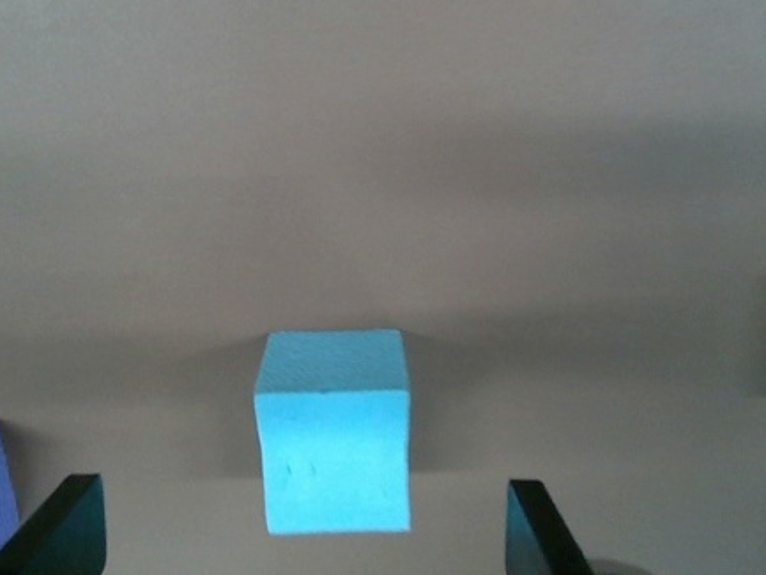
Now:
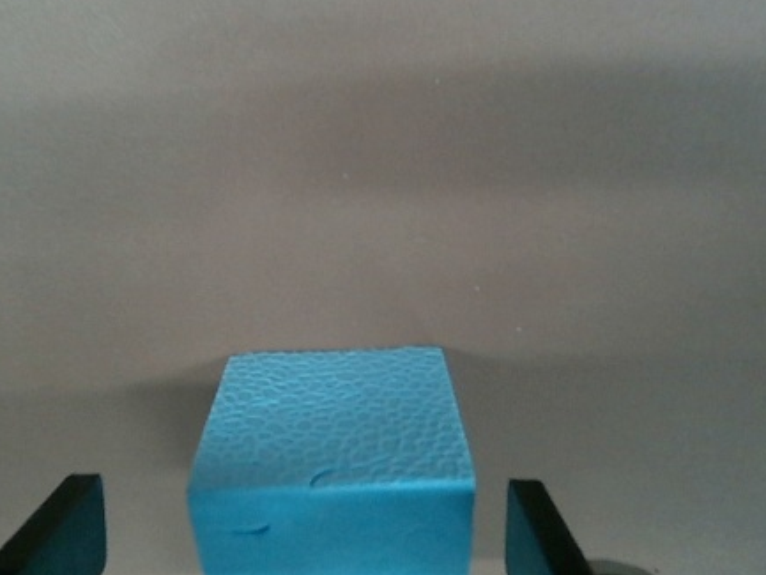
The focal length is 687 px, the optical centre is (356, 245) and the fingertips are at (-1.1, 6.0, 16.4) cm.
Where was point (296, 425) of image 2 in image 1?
[312, 368]
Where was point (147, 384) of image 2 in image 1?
[218, 349]
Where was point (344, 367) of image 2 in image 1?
[339, 339]
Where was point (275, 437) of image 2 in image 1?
[300, 374]
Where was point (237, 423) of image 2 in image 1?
[279, 366]
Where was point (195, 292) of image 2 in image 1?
[250, 291]
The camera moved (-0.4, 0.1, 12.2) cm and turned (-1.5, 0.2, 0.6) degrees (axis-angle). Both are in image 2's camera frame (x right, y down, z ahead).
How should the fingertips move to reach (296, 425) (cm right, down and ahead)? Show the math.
Same point in image 1: (312, 368)
Lens distortion: small
Corrected for the turn = (312, 368) rotated by (1.5, -0.2, -0.6) degrees = (311, 350)
Disparity in y = 350 - 425 = -75 px
Pixels from centre = 350 - 245 = 105 px
Depth = (focal length * move down - pixels from centre * move ahead) / disparity = (687 * 0.1 - 105 * 12.2) / (-75) = (68.7 - 1281) / (-75) = -1212.3 / (-75) = 16.2 cm
Right of the camera = (x - centre x) * depth / focal length = (296 - 356) * 16.2 / 687 = -1.4 cm
Down from the camera = (y - centre y) * depth / focal length = (425 - 245) * 16.2 / 687 = 4.2 cm
Offset = (right, down, depth) - fingertips = (-1.4, 4.2, 16.2) - (-1.1, 6.0, 16.4) = (-0.3, -1.8, -0.2) cm
Between the fingers? maybe
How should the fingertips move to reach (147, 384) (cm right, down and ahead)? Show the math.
Same point in image 1: (218, 349)
Lens distortion: small
Corrected for the turn = (218, 349) rotated by (1.5, -0.2, -0.6) degrees = (217, 332)
Disparity in x = 217 - 147 = 70 px
Pixels from centre = 217 - 356 = -139 px
Depth = (focal length * move right - pixels from centre * move ahead) / disparity = (687 * (-0.4) - (-139) * 12.2) / 70 = (-274.8 - (-1695.8)) / 70 = 1421 / 70 = 20.3 cm
Right of the camera = (x - centre x) * depth / focal length = (147 - 356) * 20.3 / 687 = -6.2 cm
Down from the camera = (y - centre y) * depth / focal length = (384 - 245) * 20.3 / 687 = 4.1 cm
Offset = (right, down, depth) - fingertips = (-6.2, 4.1, 20.3) - (-1.1, 6.0, 16.4) = (-5.1, -1.9, 3.9) cm
Between the fingers? no
